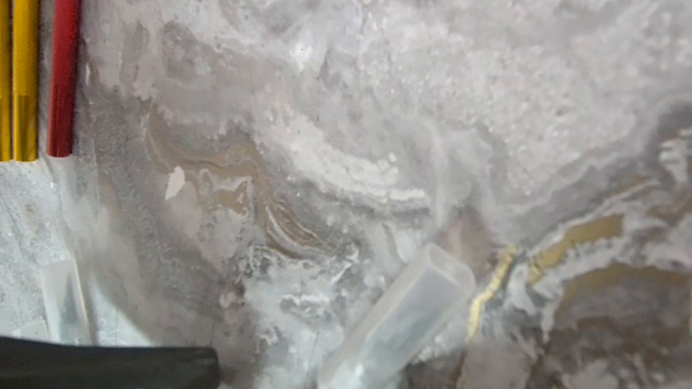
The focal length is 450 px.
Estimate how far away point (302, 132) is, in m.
0.110
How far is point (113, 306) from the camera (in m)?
0.168
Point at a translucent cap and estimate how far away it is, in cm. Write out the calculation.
Position in the image: (431, 290)
Endpoints: (363, 318), (408, 361)
Apparent size = sqrt((408 - 363)^2 + (361 - 318)^2) = 62 px
True size ≈ 1.3 cm
Distance from the camera = focal length * true size / apparent size = 450 * 1.3 / 62 = 9.4 cm
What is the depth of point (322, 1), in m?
0.104
